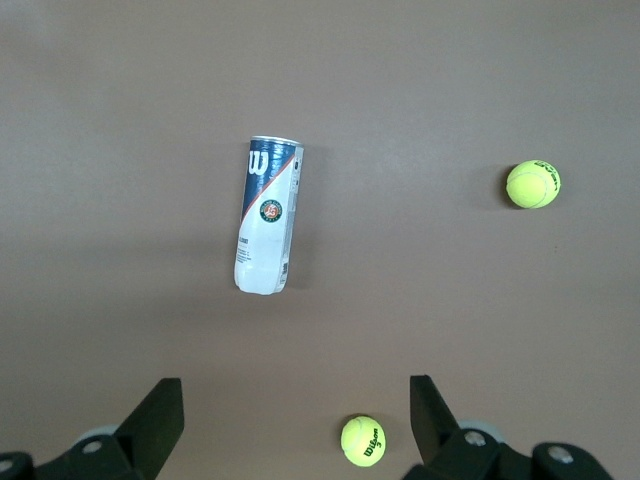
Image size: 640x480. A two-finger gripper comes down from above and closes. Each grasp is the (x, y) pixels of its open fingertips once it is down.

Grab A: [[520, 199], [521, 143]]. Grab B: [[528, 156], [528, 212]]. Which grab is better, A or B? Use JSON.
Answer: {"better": "B", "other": "finger_hits_object"}

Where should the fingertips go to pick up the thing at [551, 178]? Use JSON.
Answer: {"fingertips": [[527, 214], [531, 154]]}

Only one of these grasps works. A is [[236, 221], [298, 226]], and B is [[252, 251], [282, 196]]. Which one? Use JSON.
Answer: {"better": "A", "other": "too_narrow"}

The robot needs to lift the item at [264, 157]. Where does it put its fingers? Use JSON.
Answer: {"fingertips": [[237, 211], [300, 220]]}

